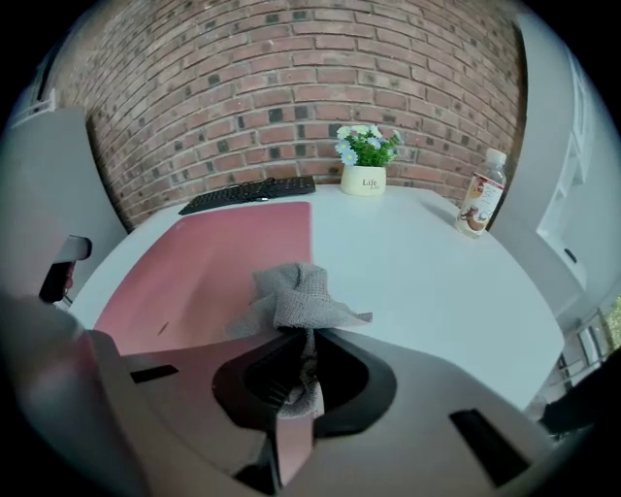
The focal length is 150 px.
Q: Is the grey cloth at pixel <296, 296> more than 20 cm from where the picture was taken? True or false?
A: false
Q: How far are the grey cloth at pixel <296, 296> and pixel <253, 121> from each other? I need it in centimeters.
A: 52.4 cm
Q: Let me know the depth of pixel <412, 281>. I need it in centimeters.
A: 15.6 cm
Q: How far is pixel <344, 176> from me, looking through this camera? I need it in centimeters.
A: 36.7 cm
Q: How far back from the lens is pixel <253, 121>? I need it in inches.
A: 13.6 in
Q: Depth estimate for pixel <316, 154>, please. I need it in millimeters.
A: 423 mm
